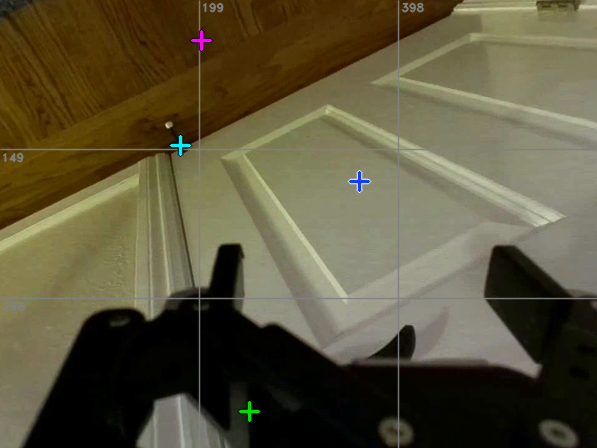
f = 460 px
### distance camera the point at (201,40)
around 113.6 cm

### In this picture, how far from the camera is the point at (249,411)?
around 10.0 cm

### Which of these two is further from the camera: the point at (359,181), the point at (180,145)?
the point at (180,145)

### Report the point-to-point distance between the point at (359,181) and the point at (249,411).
around 60.7 cm

